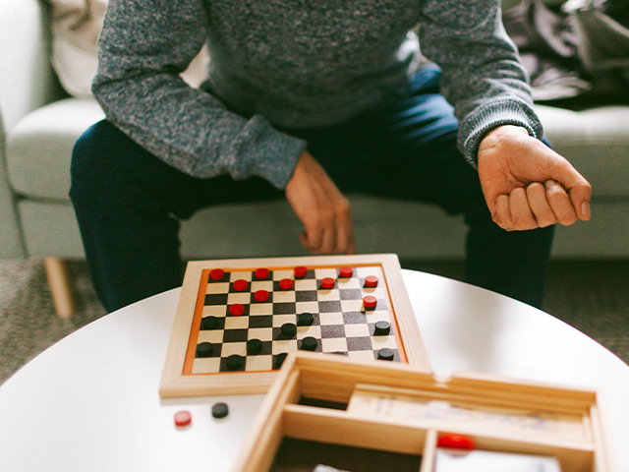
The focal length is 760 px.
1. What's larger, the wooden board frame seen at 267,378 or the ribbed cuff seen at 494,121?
The wooden board frame
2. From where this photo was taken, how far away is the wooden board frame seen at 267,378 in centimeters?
About 71.6 cm
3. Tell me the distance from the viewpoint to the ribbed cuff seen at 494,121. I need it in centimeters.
About 90.2 cm
